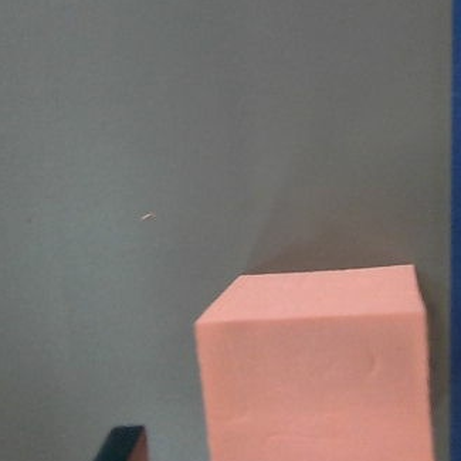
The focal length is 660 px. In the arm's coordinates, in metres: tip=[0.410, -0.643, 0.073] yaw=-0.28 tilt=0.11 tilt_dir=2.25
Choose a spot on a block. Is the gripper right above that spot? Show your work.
Block: pixel (312, 358)
Where the gripper would land: (345, 422)
Error right in the image ≈ -0.008 m
Error up in the image ≈ 0.016 m
Image right, in the arm's axes = (cos(yaw), sin(yaw)) = (cos(-0.28), sin(-0.28)) = (0.961, -0.276)
Image up, in the arm's axes = (-sin(yaw), cos(yaw)) = (0.276, 0.961)
Move = error right × image right + error up × image up = -0.008 × (0.961, -0.276) + 0.016 × (0.276, 0.961) = (-0.003, 0.018) m
Target = tip + move = (0.410, -0.643) + (-0.003, 0.018) = (0.407, -0.625) m
Length of the move = √((-0.003)² + 0.018²) = 0.018 m
Lined up (within 0.02 m)? 0.018 < 0.02, so yes
